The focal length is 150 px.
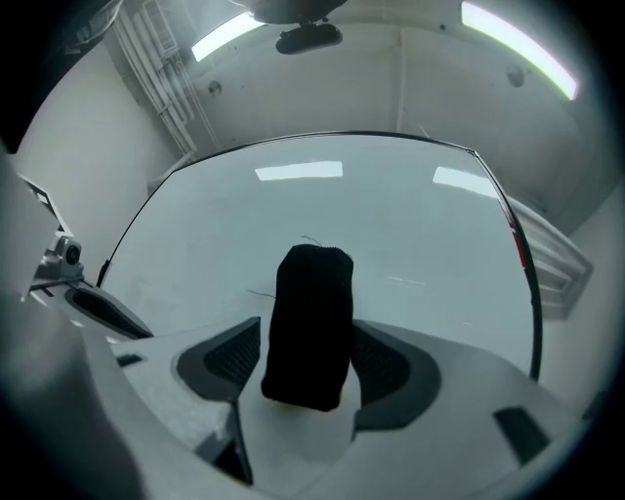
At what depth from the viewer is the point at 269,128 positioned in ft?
5.659

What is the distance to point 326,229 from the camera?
0.594 ft

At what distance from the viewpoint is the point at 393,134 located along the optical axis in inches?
11.58

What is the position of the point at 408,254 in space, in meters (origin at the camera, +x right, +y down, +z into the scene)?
(0.107, 0.008, 0.145)

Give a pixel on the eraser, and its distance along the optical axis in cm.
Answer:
(310, 326), 8.8 cm

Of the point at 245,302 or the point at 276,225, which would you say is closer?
the point at 245,302

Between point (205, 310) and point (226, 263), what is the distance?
2.61 inches

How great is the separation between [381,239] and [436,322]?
0.339 feet

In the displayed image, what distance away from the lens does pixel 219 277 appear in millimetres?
173

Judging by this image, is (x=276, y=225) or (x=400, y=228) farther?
(x=276, y=225)

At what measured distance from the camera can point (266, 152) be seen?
350 millimetres

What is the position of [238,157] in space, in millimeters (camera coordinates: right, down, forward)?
(-220, -272, 382)

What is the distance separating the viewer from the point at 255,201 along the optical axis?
0.239 metres

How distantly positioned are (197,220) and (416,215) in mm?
380

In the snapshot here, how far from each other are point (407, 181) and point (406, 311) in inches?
7.74

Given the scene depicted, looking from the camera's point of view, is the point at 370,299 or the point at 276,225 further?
the point at 276,225

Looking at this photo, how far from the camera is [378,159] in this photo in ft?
0.797

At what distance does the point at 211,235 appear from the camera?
0.719 feet
